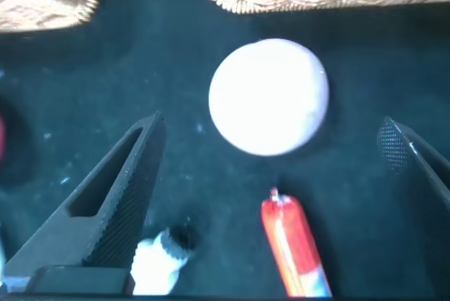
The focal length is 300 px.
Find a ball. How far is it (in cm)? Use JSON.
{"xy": [269, 96], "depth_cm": 14.7}
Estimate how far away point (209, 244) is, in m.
0.220
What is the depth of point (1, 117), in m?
0.210
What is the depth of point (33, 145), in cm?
22.3
